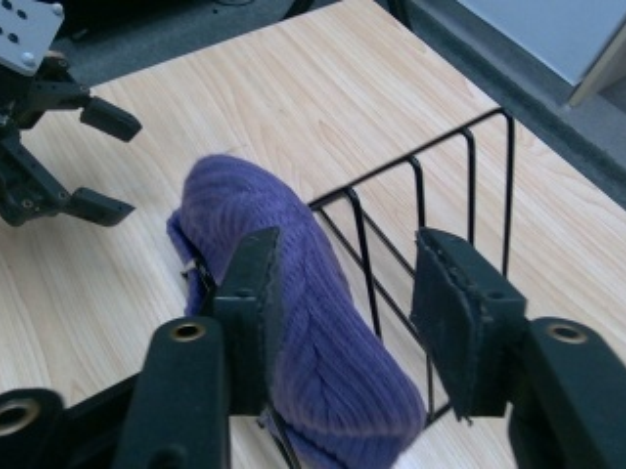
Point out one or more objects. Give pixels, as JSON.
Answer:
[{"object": "hat", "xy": [290, 301]}, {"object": "rack wire", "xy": [388, 284]}]

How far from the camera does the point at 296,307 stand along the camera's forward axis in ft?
0.489

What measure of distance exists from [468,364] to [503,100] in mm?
1465

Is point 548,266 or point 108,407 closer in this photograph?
point 108,407

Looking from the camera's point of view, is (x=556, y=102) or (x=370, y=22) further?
(x=556, y=102)

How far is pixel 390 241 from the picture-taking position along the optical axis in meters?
0.358

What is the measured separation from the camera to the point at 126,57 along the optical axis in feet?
4.592

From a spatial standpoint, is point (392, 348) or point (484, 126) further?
point (484, 126)

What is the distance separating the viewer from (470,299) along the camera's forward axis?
77mm

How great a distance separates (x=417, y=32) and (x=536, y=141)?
50.34 inches

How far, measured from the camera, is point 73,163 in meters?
0.380

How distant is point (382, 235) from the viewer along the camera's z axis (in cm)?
35.9

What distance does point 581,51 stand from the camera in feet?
3.964

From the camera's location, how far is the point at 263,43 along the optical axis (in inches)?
18.99

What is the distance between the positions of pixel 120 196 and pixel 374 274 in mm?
228

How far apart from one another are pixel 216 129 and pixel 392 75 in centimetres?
20.4

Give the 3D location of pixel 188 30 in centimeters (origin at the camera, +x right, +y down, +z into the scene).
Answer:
(-43.9, -72.2, 149.1)

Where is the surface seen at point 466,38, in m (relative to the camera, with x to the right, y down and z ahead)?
(0.535, -0.685, 1.474)
